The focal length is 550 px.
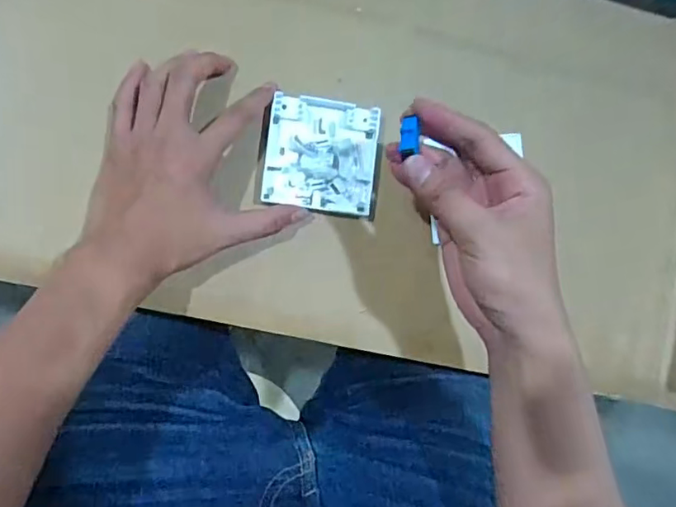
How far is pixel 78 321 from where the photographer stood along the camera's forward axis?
317 millimetres

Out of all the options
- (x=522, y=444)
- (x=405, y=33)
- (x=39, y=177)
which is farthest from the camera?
(x=405, y=33)

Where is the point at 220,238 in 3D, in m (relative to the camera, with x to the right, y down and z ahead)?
(-0.084, -0.011, 0.387)

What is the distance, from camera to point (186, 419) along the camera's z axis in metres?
0.408

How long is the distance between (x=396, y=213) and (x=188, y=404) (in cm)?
22.5

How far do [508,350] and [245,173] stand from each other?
0.755 ft

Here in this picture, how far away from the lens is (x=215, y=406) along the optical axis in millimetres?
428

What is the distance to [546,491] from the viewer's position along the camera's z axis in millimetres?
346

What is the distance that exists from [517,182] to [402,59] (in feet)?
0.614

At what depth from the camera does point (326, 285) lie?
0.447 meters

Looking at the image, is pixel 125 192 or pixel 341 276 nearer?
pixel 125 192

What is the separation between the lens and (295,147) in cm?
43.2

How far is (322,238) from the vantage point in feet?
1.442

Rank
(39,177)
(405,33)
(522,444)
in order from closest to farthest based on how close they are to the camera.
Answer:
(522,444) → (39,177) → (405,33)

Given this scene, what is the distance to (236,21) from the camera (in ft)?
1.434

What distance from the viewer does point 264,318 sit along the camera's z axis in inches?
17.44

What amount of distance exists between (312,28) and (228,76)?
0.086 metres

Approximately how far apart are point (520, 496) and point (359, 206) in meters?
0.232

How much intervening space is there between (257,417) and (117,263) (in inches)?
6.49

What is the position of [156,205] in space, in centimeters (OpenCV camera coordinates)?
(-12.4, -3.3, 36.6)

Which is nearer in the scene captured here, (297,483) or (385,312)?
(297,483)

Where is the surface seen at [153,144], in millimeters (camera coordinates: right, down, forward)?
(-129, -76, 374)

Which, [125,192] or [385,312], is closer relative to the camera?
[125,192]
